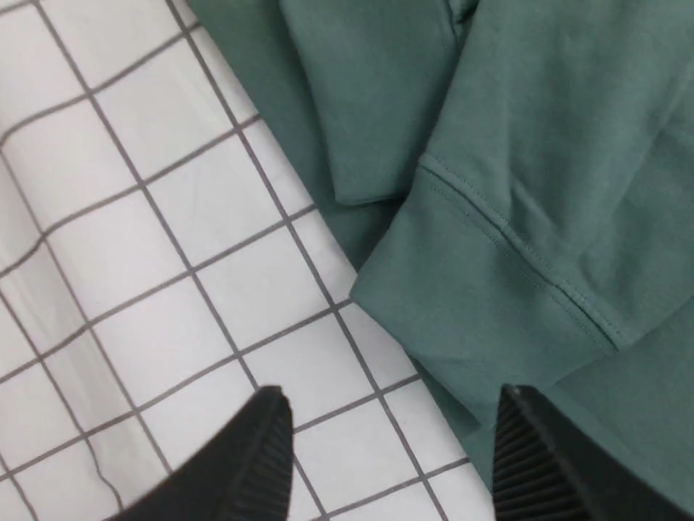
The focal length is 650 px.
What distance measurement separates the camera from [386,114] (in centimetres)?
24.1

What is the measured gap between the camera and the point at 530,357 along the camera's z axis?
0.243 metres

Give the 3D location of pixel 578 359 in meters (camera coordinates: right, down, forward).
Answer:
(0.088, 0.038, 0.243)

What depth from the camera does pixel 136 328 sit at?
0.267 m

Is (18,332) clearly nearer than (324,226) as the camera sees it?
No

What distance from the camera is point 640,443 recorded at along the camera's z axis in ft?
0.801

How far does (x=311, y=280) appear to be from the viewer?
262 millimetres

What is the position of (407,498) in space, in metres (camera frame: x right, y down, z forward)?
(0.025, 0.099, 0.270)

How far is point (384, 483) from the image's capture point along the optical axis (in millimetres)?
271

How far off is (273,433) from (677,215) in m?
0.184

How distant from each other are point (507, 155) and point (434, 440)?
0.117 meters

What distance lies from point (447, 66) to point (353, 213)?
2.53 inches

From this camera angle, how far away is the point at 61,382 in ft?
0.977

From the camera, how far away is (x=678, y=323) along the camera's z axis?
23.4 centimetres

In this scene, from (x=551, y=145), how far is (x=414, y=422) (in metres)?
0.121

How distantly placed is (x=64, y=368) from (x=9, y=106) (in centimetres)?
11.3

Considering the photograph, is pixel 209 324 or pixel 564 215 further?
pixel 209 324

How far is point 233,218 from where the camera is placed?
265 millimetres

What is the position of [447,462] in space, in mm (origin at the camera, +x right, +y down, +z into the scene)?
(41, 82, 263)

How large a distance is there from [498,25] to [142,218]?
156 mm
